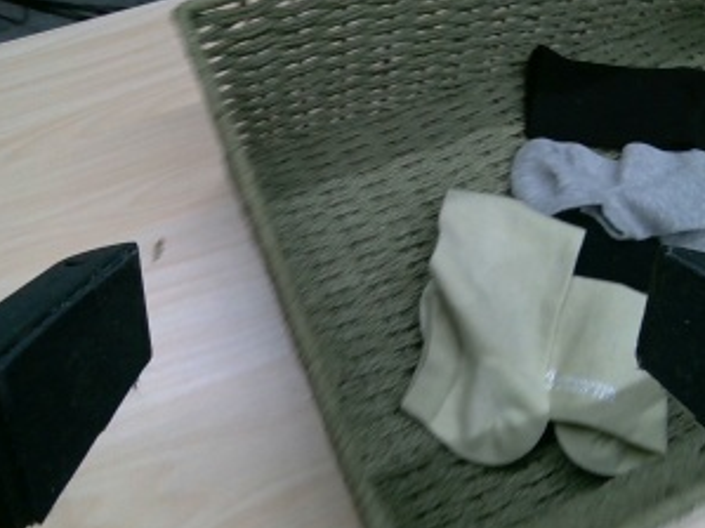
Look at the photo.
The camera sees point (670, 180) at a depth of 0.299 m.
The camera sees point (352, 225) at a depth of 0.311 m.
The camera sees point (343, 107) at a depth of 0.328 m.
